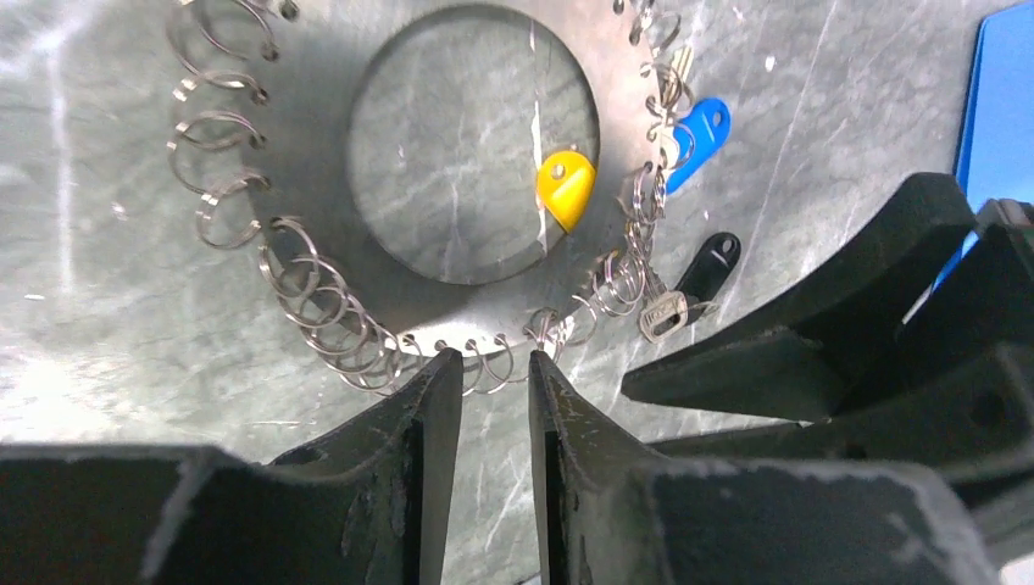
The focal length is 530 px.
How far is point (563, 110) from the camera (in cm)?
18.5
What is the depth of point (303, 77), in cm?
14.4
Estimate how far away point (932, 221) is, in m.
0.131
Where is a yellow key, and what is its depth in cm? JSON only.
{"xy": [565, 182], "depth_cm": 19.0}
